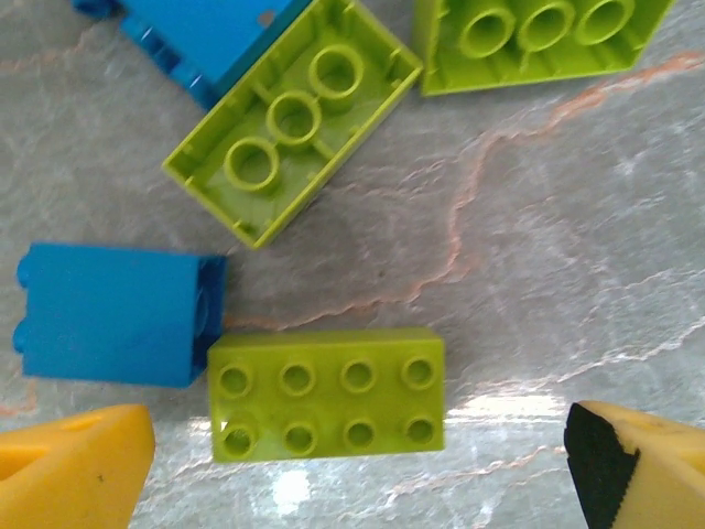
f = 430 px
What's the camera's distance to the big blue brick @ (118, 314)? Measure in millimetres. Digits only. 102
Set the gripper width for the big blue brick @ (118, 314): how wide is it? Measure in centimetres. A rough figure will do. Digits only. 3
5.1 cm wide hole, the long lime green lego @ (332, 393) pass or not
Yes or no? Yes
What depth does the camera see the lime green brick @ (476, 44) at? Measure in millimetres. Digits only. 115
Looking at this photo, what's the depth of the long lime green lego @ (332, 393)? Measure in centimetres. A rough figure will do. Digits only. 11
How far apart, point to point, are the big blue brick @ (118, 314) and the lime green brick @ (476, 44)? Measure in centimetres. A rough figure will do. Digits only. 11
